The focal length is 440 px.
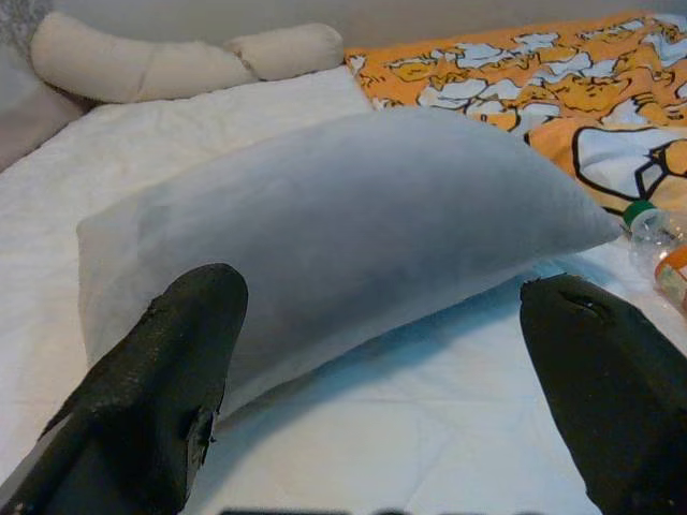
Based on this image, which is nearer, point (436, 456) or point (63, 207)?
point (436, 456)

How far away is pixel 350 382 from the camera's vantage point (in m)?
0.325

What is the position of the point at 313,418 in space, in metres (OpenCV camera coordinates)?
(-0.023, 0.112, 0.305)

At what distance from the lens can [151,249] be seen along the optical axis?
25.1 cm

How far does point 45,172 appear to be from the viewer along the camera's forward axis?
75.4 centimetres

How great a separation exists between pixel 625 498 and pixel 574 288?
0.116 feet

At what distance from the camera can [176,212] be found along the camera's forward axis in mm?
265

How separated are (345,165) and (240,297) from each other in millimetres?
204

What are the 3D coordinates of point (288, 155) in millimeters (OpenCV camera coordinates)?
(-40, -71, 298)

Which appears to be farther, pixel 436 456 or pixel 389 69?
pixel 389 69

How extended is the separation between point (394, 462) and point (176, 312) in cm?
24.6

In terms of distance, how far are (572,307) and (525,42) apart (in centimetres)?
115.6

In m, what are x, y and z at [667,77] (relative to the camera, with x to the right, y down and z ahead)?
(0.546, -0.310, 0.737)

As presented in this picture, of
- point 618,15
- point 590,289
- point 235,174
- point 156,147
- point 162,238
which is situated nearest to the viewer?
point 590,289

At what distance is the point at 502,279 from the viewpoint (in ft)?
1.103

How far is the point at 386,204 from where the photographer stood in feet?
0.915

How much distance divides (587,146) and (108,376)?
1.689 feet

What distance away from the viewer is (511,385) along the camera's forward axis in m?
0.312

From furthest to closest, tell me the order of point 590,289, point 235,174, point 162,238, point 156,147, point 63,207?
point 156,147, point 63,207, point 235,174, point 162,238, point 590,289

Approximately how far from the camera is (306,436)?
296 mm

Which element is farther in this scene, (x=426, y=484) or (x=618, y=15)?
(x=618, y=15)

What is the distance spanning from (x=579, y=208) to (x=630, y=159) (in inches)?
6.64

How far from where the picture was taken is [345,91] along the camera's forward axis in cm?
90.3
